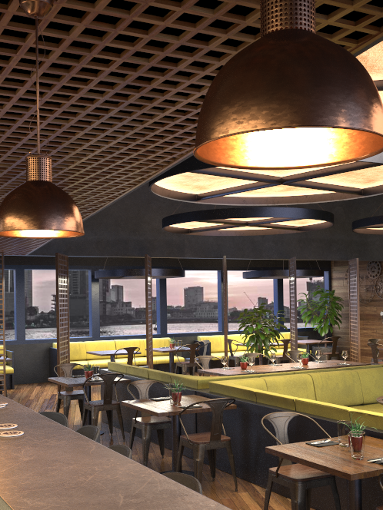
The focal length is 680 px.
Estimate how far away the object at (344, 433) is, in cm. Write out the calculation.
Edge pixels: (344, 420), (342, 446)
True span ≈ 18.9 cm
Span in pixels = √((344 - 342)² + (446 - 420)²) = 26 px
Distance from the camera = focal length × true span / span in pixels = 680 × 18.9 / 26 = 494.3 cm
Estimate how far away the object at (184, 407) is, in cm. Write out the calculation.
Edge pixels: (177, 408), (202, 405)
True span ≈ 25.2 cm
Span in pixels = √((202 - 177)² + (408 - 405)²) = 25 px
Distance from the camera = focal length × true span / span in pixels = 680 × 25.2 / 25 = 685.4 cm
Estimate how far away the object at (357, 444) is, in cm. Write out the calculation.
Edge pixels: (356, 436), (358, 460)
True span ≈ 16.0 cm
Span in pixels = √((358 - 356)² + (460 - 436)²) = 24 px
Distance from the camera = focal length × true span / span in pixels = 680 × 16.0 / 24 = 453.3 cm
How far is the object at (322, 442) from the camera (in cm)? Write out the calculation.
Edge pixels: (308, 445), (338, 441)
True span ≈ 22.5 cm
Span in pixels = √((338 - 308)² + (445 - 441)²) = 30 px
Distance from the camera = focal length × true span / span in pixels = 680 × 22.5 / 30 = 510.0 cm
